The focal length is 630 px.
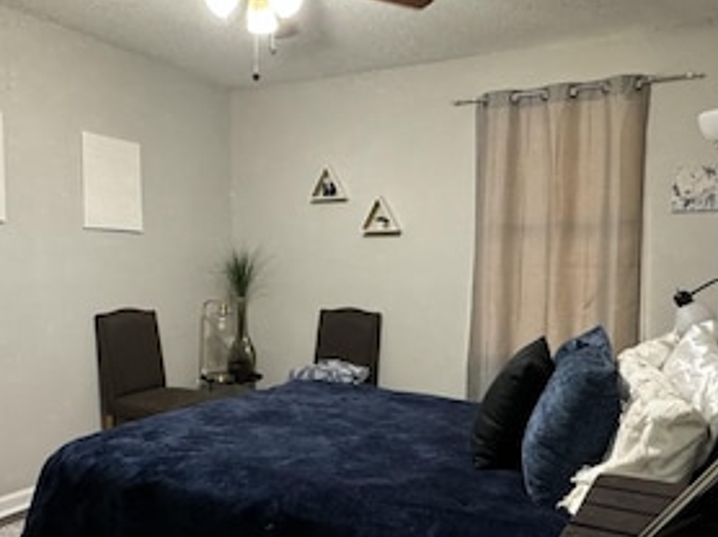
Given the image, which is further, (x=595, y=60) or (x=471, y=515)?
(x=595, y=60)

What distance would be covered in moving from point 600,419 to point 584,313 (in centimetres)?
210

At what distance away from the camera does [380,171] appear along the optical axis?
4.30 m

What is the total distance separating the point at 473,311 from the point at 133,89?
99.5 inches

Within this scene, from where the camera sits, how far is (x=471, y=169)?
4.02m

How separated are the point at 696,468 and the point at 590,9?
100 inches

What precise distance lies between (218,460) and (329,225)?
2.69 metres

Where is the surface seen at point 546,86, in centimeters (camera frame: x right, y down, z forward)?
(109, -103, 381)

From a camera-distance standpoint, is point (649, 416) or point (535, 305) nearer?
point (649, 416)

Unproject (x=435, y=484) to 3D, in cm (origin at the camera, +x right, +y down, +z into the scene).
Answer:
(22, 63, 178)

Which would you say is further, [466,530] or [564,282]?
[564,282]

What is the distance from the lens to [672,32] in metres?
3.52

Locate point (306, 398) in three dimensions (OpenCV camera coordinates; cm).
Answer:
(-25, 65, 300)

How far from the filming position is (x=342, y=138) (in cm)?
443

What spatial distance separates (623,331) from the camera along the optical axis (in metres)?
3.53

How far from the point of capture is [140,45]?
12.8 ft

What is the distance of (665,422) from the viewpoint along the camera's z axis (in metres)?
1.43

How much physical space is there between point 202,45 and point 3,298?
6.01 ft

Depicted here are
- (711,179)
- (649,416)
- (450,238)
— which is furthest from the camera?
(450,238)

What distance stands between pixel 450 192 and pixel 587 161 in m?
0.83

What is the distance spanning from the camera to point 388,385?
4278 mm

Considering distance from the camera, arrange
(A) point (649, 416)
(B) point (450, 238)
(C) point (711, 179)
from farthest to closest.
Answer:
(B) point (450, 238) → (C) point (711, 179) → (A) point (649, 416)

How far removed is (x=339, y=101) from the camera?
444 centimetres
